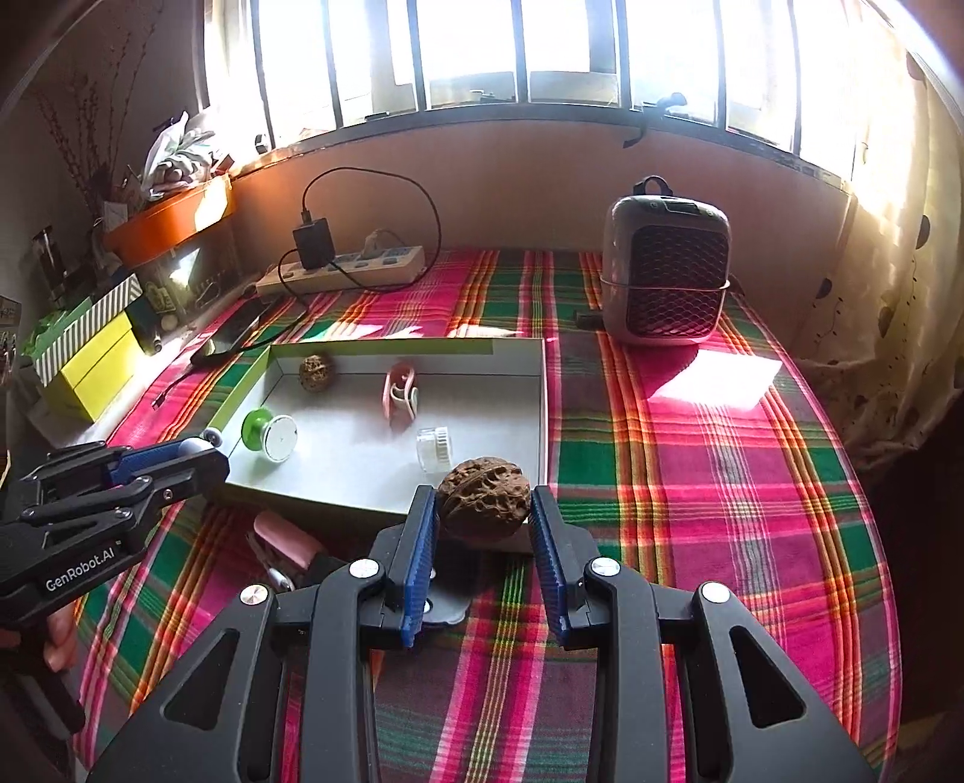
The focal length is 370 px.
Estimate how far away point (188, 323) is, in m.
0.471
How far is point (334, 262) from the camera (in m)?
0.471
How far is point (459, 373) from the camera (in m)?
0.292
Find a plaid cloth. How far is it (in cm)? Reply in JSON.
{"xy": [697, 490], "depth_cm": 19.9}
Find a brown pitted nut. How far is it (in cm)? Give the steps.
Position in the image: (483, 499)
Opposite edges: (438, 500), (529, 500)
Size in pixels = 529 − 438 = 91 px
True size ≈ 2.8 cm
Depth = focal length × true size ÷ size in pixels = 370 × 2.8 ÷ 91 = 11.4 cm
